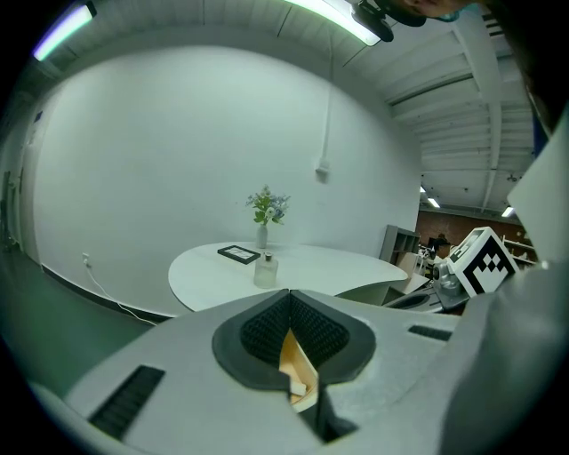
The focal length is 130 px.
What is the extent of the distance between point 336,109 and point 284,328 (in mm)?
1355

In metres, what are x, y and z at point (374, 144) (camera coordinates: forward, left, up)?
(1.048, -0.856, 0.793)

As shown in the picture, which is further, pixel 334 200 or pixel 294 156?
pixel 334 200

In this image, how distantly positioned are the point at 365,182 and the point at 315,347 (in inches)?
50.94

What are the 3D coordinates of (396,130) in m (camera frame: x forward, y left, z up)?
(1.155, -1.340, 1.174)

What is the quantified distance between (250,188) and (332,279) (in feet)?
2.104

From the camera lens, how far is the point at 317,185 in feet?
2.975

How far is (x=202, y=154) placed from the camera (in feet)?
2.078

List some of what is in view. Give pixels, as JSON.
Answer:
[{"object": "drawer", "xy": [295, 360]}]

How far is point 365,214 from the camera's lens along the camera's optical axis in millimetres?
1119

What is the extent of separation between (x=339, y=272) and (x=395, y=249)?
1266 millimetres

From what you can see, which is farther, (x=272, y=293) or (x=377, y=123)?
(x=377, y=123)

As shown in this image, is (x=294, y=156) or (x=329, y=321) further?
(x=294, y=156)

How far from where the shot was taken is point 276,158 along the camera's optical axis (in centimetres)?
78.3

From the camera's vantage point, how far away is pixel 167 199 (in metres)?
0.606

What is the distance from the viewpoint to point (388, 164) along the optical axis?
115.2 centimetres

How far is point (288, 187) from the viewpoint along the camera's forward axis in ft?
2.755

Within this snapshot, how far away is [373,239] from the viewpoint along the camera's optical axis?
1.220 m
